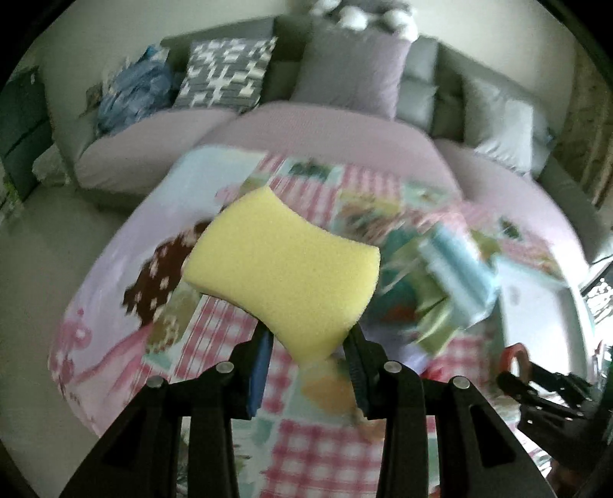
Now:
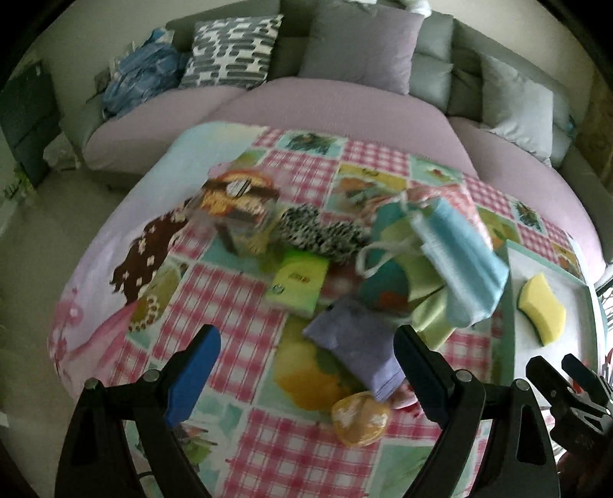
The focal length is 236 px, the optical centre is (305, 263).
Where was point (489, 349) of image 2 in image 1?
[483, 349]
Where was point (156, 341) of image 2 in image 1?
[178, 362]
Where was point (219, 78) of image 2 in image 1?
[213, 101]
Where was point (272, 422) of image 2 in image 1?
[303, 430]
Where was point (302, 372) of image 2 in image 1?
[326, 382]
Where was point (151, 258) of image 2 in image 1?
[165, 279]
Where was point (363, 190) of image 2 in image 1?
[363, 215]
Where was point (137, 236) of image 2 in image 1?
[148, 258]
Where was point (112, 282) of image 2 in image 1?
[123, 304]
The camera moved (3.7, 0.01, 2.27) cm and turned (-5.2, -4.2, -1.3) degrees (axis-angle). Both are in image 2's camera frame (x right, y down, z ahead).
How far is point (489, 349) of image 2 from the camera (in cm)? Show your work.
Same point in image 1: (483, 349)
Lens distortion: too large to triangulate
Depth by eye ≈ 20.0 cm
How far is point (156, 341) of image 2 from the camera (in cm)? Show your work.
Same point in image 1: (178, 362)
Lens distortion: too large to triangulate
Depth by eye ≈ 20.5 cm
